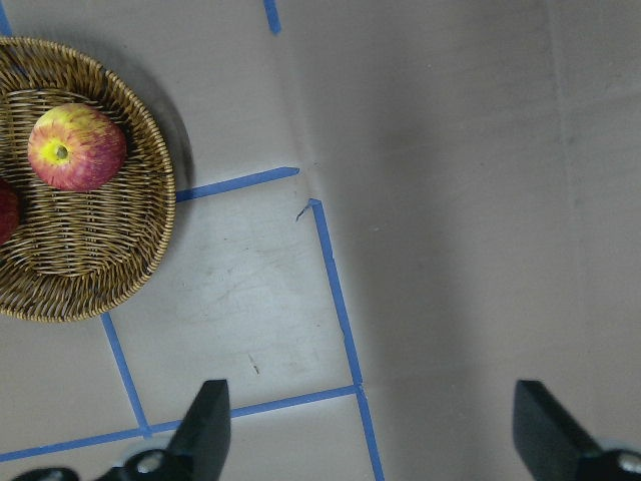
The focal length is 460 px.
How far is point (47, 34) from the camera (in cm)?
41.7
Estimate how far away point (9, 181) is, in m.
0.439
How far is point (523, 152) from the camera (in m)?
0.434
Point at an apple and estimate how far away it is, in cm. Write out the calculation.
Pixel: (76, 150)
Edges: (43, 180), (107, 116)
Span in the image = √((107 − 43)² + (180 − 116)²) = 91 px
True span ≈ 7.3 cm
Depth = focal length × true span ÷ span in the image = 460 × 7.3 ÷ 91 = 36.9 cm
